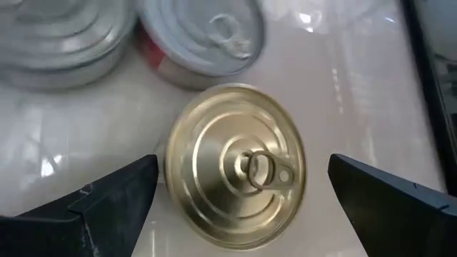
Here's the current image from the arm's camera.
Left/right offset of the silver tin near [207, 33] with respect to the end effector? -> 0.02 meters to the left
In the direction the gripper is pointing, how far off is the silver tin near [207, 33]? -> 0.06 meters
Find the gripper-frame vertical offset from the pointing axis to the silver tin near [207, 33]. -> 0.06 meters up
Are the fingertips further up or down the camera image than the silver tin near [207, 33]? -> down
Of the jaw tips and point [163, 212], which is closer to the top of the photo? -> the jaw tips
